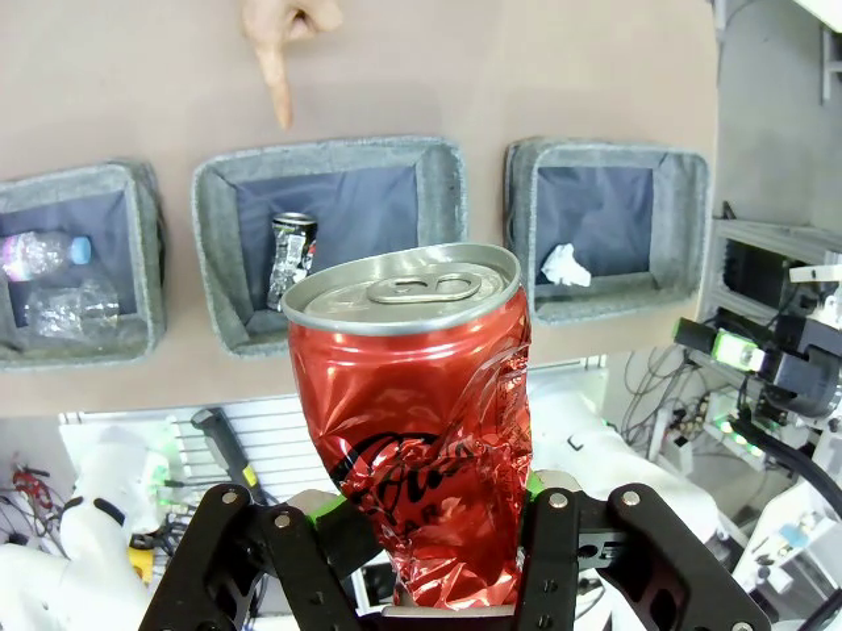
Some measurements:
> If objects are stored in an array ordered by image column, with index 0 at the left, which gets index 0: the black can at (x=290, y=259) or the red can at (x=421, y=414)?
The black can
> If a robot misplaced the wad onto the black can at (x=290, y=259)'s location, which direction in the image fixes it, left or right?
Right
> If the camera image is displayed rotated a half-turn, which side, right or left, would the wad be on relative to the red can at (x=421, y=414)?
Left
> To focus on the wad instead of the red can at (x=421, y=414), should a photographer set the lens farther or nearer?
Farther
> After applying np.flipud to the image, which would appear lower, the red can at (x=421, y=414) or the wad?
The wad
